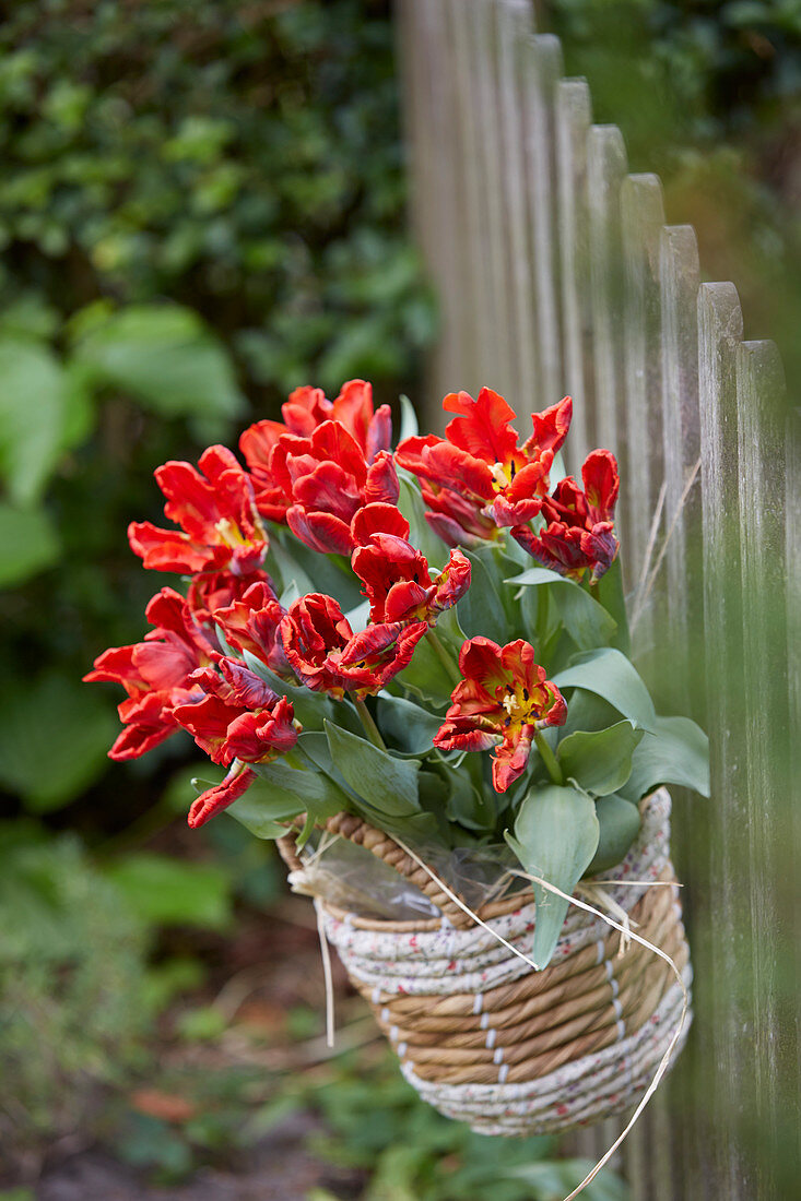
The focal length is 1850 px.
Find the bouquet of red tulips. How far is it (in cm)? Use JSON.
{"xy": [404, 639], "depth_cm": 98.0}
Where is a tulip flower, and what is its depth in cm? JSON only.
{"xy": [322, 464], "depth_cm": 102.7}
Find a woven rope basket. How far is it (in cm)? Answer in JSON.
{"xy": [517, 1008], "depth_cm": 109.6}
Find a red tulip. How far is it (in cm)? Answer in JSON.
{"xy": [155, 674], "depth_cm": 109.1}
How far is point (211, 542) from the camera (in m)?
1.12
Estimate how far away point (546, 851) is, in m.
1.02
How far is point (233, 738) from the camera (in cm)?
99.0
